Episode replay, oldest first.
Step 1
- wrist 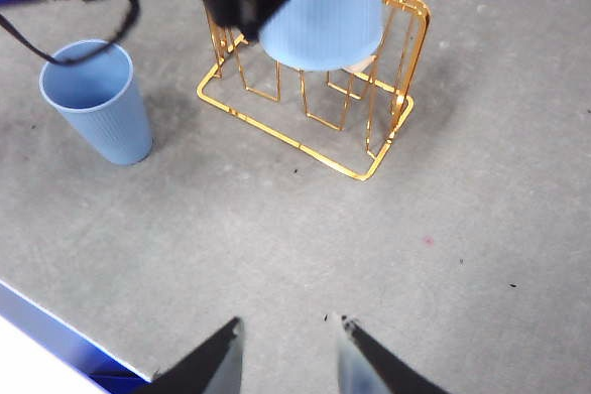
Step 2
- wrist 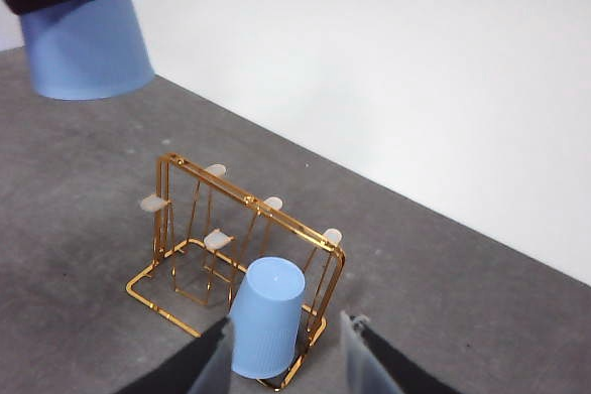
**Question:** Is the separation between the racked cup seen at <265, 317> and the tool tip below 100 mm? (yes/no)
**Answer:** no

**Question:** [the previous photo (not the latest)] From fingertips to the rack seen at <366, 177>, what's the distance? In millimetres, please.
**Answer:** 385 mm

